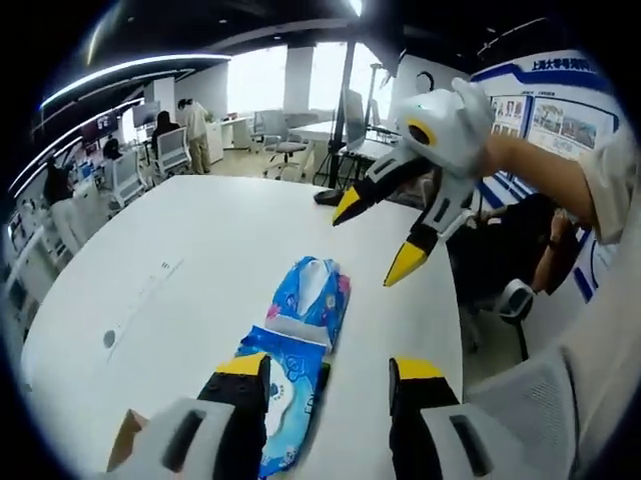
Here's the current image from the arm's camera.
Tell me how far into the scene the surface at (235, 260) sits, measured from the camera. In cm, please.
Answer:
39.1 cm
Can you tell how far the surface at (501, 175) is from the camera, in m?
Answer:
1.657 m
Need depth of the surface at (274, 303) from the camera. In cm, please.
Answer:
27.8 cm
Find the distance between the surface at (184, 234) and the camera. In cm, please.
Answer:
43.9 cm
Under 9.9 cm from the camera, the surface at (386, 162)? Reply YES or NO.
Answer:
NO
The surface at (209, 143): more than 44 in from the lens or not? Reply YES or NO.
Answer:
YES
